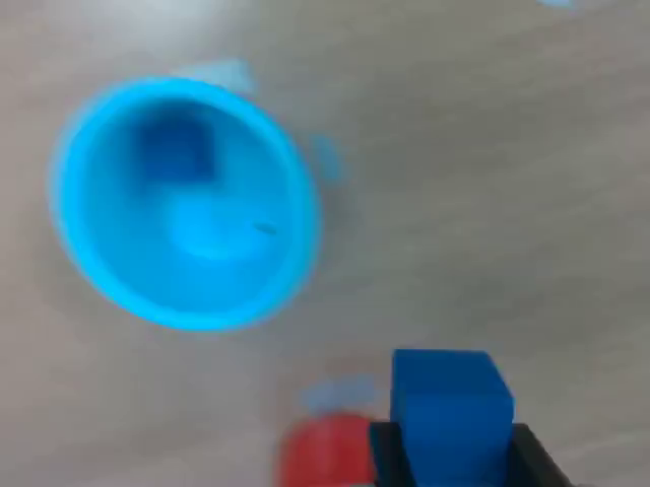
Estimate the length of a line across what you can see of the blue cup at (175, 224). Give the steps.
Real span ≈ 9.9 cm
Endpoints: (128, 309), (244, 101)
Span in pixels = √((244 - 128)² + (309 - 101)²) = 238 px
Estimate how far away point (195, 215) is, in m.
0.32
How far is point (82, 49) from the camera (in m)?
0.30
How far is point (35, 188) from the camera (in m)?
0.32
